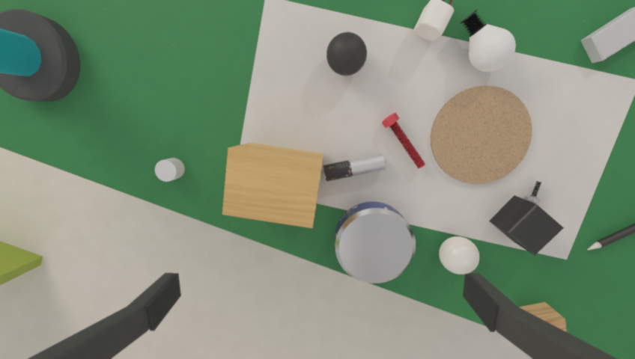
Depth order question: does the cap located at [169, 169] come after the ball located at [346, 54] going away from the camera? Write 1 for yes and 0 for no.
1
How far is the bolt located at [403, 139] from where the picture was taken?
About 31.5 centimeters
Which is nearer to us in this shot, pixel [607, 268] or the block located at [272, 184]?
The block located at [272, 184]
please estimate depth for pixel [385, 251]
About 31.5 centimeters
camera to pixel [104, 200] distance pls
About 101.6 centimeters
Where along the depth axis is the coaster located at [481, 134], counting from the camera?
About 31.9 centimeters
